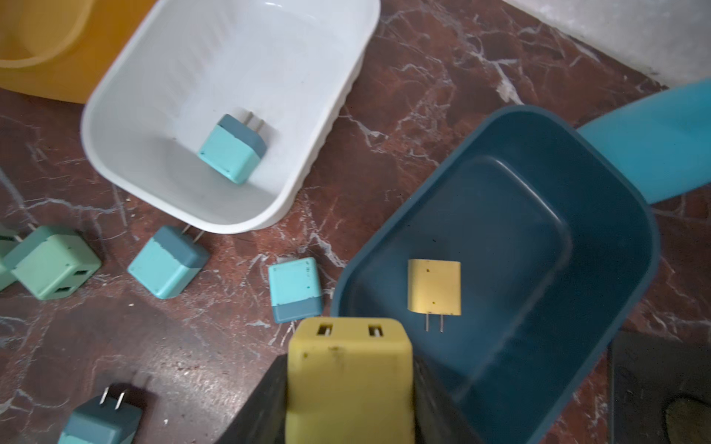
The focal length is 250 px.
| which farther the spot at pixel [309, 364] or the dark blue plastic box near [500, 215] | the dark blue plastic box near [500, 215] |
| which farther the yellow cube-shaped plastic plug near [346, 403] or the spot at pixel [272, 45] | the spot at pixel [272, 45] |
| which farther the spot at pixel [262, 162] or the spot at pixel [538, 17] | the spot at pixel [538, 17] |
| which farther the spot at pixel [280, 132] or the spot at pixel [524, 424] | the spot at pixel [280, 132] |
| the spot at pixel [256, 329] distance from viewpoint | 22.8 centimeters |
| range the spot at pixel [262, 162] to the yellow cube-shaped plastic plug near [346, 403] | 22.0 centimeters |
